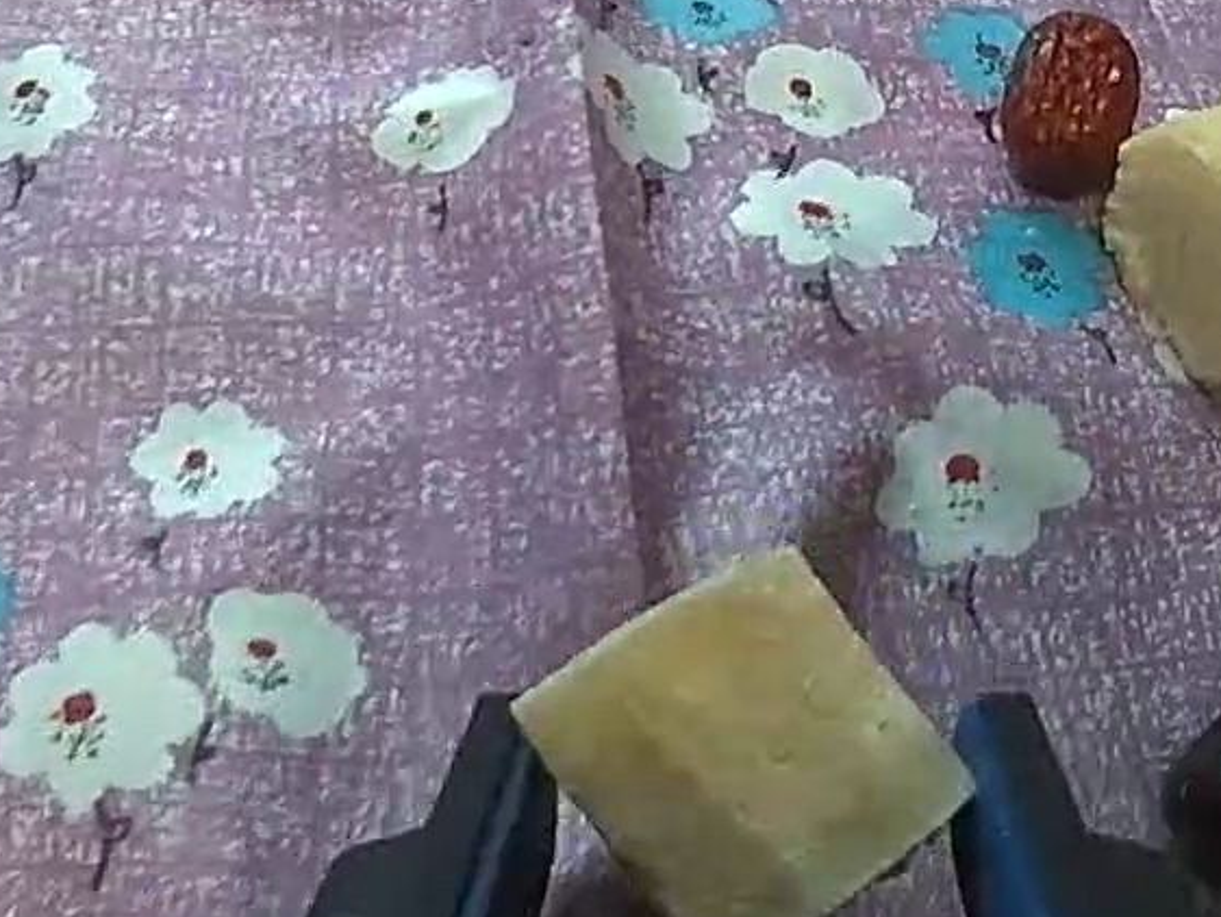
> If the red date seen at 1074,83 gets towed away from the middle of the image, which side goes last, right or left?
left
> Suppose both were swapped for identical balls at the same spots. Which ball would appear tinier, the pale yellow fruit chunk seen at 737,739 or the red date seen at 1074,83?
the red date
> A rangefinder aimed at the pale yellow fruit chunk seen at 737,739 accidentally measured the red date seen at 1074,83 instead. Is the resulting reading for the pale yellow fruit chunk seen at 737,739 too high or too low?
too high
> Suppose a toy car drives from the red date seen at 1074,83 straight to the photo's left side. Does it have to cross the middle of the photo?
yes
